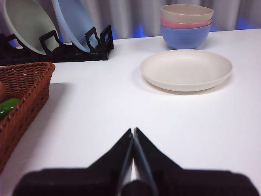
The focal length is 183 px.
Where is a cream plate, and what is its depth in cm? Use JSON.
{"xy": [186, 70], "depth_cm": 44.0}
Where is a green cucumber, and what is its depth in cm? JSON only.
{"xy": [7, 106], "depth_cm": 29.9}
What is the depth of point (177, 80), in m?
0.404
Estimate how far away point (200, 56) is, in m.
0.468
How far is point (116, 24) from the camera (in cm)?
72.2
